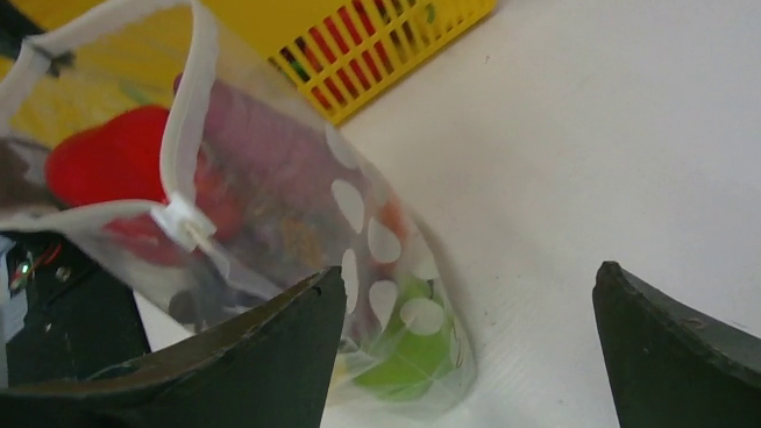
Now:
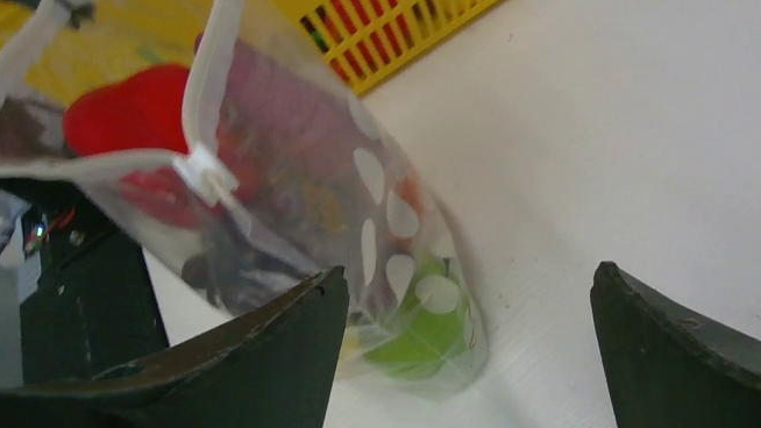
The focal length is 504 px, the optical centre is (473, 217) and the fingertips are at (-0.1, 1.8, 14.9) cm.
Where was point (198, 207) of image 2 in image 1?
[179, 250]
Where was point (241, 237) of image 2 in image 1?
[221, 278]
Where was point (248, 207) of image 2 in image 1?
[226, 249]
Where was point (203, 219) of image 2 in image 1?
[185, 259]
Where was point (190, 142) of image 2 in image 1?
[168, 191]
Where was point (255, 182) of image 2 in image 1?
[233, 223]
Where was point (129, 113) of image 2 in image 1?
[111, 156]
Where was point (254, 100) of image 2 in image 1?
[231, 141]
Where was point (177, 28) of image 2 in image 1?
[156, 70]
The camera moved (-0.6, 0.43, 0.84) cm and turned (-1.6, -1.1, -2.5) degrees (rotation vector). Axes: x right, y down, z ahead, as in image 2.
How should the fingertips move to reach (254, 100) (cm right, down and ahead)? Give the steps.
In image 1: (231, 141)
Lens distortion: small
Corrected for the turn = (231, 141) rotated by (1.6, 1.1, 2.5) degrees = (245, 117)
Disparity in y = 117 - 100 = 17 px
Pixels from centre = 117 - 217 = -100 px
Depth = (focal length × move down - pixels from centre × move ahead) / disparity = (504 × 0.43 - (-100) × 0.84) / 17 = (216.72 - (-84)) / 17 = 300.72 / 17 = 17.7 cm
Right of the camera = (x - centre x) × depth / focal length = (254 - 473) × 17.7 / 504 = -7.7 cm
Down from the camera = (y - centre y) × depth / focal length = (100 - 217) × 17.7 / 504 = -4.1 cm
From the fingertips = (right, down, depth) - fingertips = (-7.7, -4.1, 17.7) - (-0.1, 1.8, 14.9) = (-7.6, -5.9, 2.8) cm
Between the fingers? no
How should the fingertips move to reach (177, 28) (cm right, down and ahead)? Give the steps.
In image 1: (156, 70)
Lens distortion: small
Corrected for the turn = (156, 70) rotated by (1.6, 1.1, 2.5) degrees = (174, 43)
Disparity in y = 43 - 28 = 15 px
Pixels from centre = 43 - 217 = -174 px
Depth = (focal length × move down - pixels from centre × move ahead) / disparity = (504 × 0.43 - (-174) × 0.84) / 15 = (216.72 - (-146.16)) / 15 = 362.88 / 15 = 24.2 cm
Right of the camera ≈ -14.4 cm
Down from the camera ≈ -9.2 cm
From the fingertips = (right, down, depth) - fingertips = (-14.4, -9.2, 24.2) - (-0.1, 1.8, 14.9) = (-14.3, -11.0, 9.3) cm
Between the fingers? no
